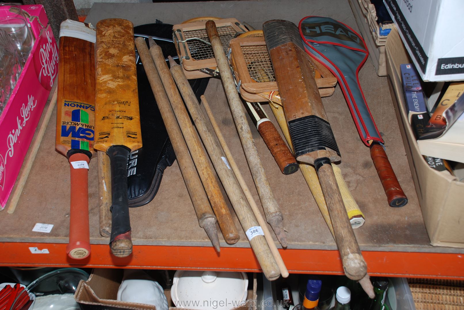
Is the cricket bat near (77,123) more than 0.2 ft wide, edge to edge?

Yep

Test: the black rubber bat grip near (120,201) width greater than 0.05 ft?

Yep

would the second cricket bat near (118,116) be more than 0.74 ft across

Nope

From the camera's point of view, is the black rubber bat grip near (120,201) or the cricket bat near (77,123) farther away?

cricket bat

